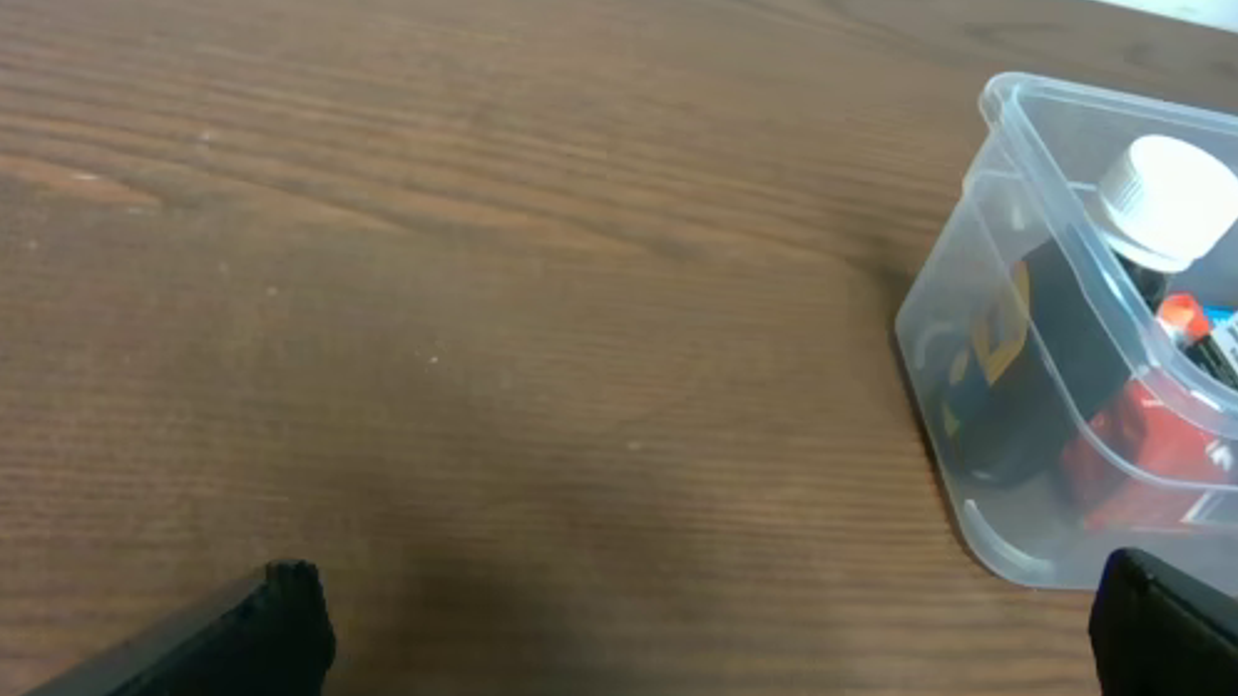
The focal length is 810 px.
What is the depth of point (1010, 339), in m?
0.22
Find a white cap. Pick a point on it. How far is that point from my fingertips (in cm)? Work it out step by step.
Where the fingertips would meet: pixel (685, 599), depth: about 9.5 cm
White cap: pixel (1169, 195), depth: about 18.9 cm
Ahead = object depth - fingertip depth = 18.9 - 9.5 = 9.4 cm
Right of the fingertips: about 11.3 cm
Down from the fingertips: about -6.2 cm
Straight-line distance = sqrt(ahead^2 + right^2 + down^2) = sqrt(9.4^2 + 11.3^2 + (-6.2)^2) = 16.0 cm
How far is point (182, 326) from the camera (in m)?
0.23
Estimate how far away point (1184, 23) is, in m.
0.64
